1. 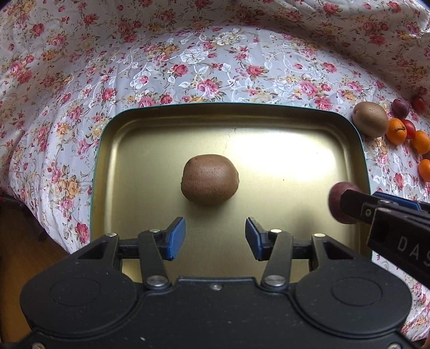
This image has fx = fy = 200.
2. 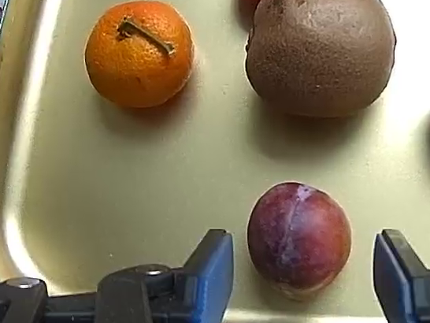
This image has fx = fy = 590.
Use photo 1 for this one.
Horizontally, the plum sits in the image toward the right.
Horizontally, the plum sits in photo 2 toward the right.
